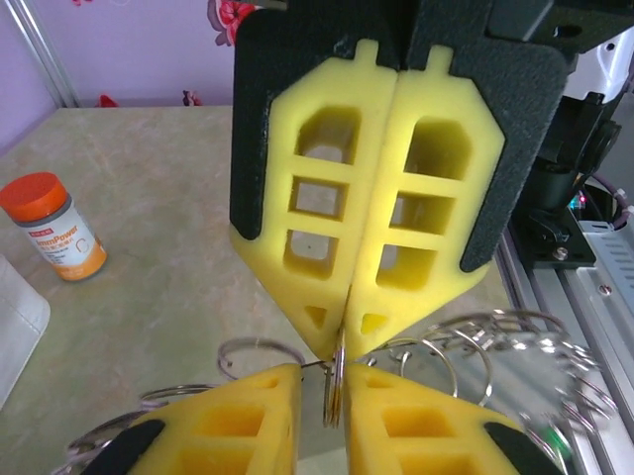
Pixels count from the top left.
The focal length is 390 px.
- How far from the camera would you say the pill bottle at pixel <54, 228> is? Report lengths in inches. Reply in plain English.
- From the viewpoint of this photo, the pill bottle at pixel <54, 228> is 14.3 in away.
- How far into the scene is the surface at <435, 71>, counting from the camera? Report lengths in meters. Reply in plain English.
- The surface at <435, 71> sits 0.062 m from the camera.
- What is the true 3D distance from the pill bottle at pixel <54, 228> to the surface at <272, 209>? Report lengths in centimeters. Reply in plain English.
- The segment joining the pill bottle at pixel <54, 228> and the surface at <272, 209> has a length of 37.5 cm.
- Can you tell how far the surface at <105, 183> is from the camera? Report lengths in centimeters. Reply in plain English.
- The surface at <105, 183> sits 54.2 cm from the camera.
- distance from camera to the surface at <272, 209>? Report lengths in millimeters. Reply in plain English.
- From where the picture was taken, the surface at <272, 209> is about 73 mm away.
